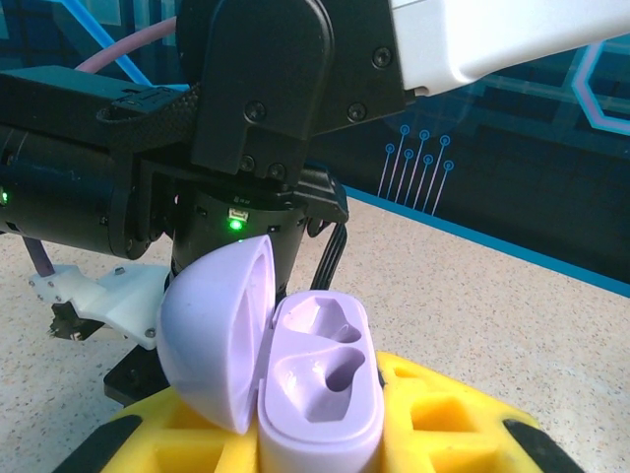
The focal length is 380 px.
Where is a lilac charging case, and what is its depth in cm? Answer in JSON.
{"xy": [298, 360], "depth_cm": 7.1}
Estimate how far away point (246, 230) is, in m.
0.142
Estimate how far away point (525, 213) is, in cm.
62.5
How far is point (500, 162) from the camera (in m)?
0.619
